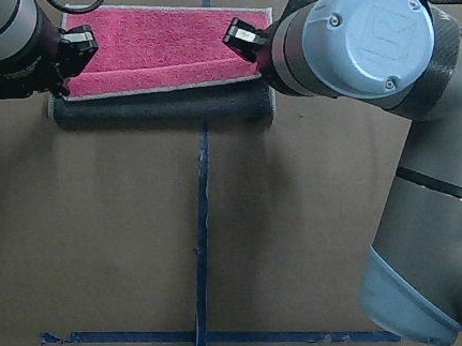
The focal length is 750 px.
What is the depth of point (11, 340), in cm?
75.4
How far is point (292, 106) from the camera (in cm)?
84.5
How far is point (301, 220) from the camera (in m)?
0.797
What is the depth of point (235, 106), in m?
0.816
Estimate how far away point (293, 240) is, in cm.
79.3
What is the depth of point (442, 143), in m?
0.516
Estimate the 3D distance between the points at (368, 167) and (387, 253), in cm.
29.9
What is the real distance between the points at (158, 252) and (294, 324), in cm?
15.8
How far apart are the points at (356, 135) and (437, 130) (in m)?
0.312
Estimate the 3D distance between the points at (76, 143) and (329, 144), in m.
0.279
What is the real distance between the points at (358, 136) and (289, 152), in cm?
7.9
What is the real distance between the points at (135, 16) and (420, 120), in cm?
43.3
